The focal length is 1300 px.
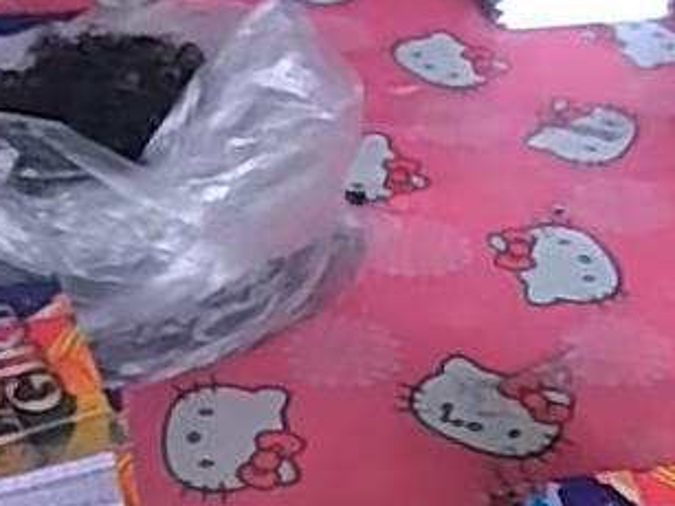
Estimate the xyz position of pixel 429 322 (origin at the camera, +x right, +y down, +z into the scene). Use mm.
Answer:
(55, 42, 781)

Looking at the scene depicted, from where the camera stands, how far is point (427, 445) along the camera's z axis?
698mm

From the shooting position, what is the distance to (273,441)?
0.693 meters

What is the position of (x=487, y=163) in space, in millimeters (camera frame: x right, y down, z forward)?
(105, -62, 928)

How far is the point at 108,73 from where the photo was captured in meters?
0.722

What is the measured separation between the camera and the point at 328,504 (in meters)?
0.660

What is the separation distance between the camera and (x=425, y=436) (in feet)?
2.304

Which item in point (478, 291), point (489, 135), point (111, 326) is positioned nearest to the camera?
point (111, 326)

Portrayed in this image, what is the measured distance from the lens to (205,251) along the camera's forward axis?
66.5 centimetres

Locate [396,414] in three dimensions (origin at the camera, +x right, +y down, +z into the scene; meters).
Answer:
(0.033, 0.090, 0.715)

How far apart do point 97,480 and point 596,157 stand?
21.54 inches

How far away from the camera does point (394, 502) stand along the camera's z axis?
2.179 feet

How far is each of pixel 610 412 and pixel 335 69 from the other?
0.245 metres

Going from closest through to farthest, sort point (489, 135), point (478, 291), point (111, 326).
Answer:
point (111, 326) → point (478, 291) → point (489, 135)

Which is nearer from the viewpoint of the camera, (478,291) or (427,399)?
(427,399)

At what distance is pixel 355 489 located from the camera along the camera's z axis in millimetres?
669

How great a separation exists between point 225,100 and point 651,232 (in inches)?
12.81

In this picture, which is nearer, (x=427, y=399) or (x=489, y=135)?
(x=427, y=399)

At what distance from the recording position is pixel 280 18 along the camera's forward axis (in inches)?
27.78

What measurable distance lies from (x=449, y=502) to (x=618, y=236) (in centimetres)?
27.4

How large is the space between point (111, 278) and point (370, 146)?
0.312 metres

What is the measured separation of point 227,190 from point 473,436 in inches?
7.48
